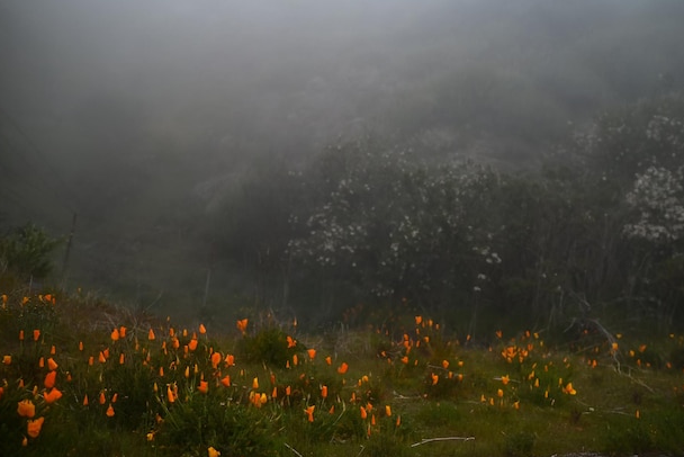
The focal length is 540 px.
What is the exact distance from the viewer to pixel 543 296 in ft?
75.3

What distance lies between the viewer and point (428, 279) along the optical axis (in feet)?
82.9

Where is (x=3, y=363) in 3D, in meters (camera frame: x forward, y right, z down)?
(4.25, -2.68, 1.07)

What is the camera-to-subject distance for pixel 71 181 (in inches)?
2168

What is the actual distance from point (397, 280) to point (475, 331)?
497cm

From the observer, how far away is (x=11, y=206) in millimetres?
45086

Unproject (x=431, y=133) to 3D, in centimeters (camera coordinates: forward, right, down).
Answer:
(4106, 686, -729)

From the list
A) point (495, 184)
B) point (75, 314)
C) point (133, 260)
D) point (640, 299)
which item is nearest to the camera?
point (75, 314)

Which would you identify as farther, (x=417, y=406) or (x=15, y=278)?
(x=15, y=278)

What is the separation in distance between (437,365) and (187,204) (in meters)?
41.6

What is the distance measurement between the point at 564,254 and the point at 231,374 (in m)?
21.4

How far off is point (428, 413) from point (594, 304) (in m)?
18.4

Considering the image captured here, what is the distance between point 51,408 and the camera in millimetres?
3106

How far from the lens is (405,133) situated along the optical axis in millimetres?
41282

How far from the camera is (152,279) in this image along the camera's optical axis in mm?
35140

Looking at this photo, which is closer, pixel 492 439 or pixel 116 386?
pixel 116 386

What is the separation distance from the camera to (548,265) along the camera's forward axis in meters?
22.5

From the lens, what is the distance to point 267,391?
508 cm

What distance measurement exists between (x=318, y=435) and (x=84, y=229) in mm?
46414

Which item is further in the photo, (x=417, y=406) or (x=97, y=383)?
(x=417, y=406)

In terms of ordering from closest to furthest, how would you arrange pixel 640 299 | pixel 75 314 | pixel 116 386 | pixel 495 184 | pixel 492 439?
pixel 116 386 → pixel 492 439 → pixel 75 314 → pixel 640 299 → pixel 495 184

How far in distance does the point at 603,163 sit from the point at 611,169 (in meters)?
0.81

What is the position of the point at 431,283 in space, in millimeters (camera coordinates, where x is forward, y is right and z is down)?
(25433, 4241, 2586)
